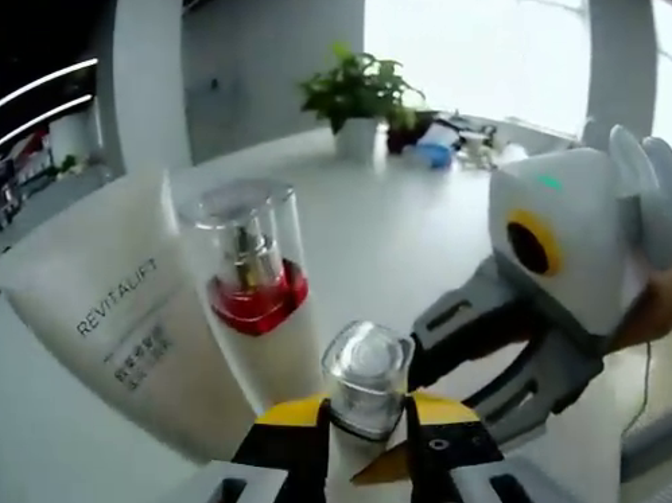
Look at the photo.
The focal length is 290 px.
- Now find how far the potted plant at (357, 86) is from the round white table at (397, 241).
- 57.6 cm.
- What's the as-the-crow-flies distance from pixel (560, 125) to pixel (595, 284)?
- 221.5 cm.
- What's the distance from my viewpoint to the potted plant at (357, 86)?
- 73.0 cm.
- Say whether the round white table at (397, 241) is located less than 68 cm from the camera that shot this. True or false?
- True.
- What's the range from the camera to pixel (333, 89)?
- 74.6 cm.
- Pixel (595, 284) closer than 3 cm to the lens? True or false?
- False.
